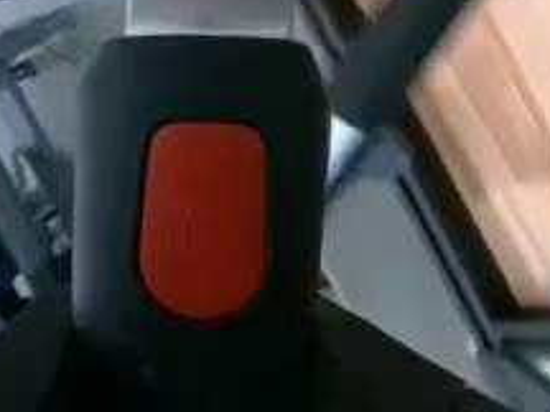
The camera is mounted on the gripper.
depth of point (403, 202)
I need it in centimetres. around 43.9cm
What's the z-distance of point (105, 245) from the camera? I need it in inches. around 3.2in
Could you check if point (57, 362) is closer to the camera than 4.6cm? nope
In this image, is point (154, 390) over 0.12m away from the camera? nope
